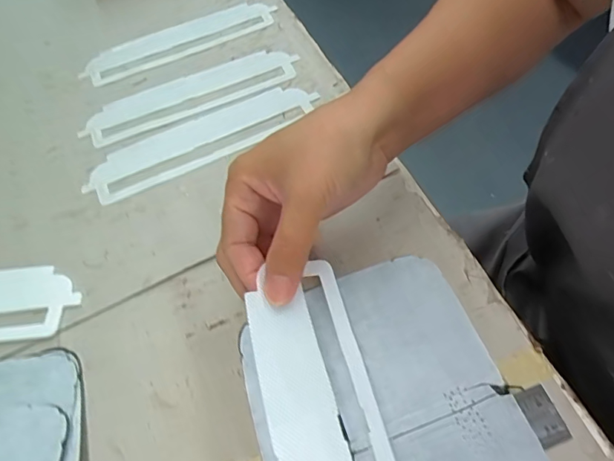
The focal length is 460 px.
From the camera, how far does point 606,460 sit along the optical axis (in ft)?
0.715

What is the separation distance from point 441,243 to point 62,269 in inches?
9.91

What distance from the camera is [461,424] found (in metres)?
0.237

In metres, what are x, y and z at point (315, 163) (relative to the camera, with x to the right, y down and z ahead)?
(0.005, -0.033, 0.226)

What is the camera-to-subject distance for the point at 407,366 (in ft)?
0.841

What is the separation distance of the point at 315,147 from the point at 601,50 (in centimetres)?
14.9

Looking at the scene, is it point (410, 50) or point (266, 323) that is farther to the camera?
point (410, 50)

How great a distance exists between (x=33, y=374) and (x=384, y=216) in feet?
0.771

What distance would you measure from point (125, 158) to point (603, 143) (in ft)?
1.071

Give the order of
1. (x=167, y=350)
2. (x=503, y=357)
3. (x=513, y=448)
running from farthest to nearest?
1. (x=167, y=350)
2. (x=503, y=357)
3. (x=513, y=448)

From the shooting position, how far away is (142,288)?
12.12 inches

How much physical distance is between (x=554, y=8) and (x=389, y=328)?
244mm

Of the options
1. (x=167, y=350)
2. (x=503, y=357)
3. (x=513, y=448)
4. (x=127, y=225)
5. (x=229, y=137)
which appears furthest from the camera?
(x=229, y=137)

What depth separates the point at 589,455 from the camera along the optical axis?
0.221 metres

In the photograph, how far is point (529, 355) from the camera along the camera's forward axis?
0.821ft

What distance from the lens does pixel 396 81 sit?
0.252 m

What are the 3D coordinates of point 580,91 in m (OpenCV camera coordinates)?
(0.144, -0.073, 0.234)

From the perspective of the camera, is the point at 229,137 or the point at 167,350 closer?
the point at 167,350

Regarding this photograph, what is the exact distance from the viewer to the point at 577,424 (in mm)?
228

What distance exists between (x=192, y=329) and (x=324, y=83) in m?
0.228

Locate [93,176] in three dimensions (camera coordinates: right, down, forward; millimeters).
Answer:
(-161, -41, 364)

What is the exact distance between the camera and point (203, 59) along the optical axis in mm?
433

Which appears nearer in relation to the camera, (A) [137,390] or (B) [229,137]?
(A) [137,390]
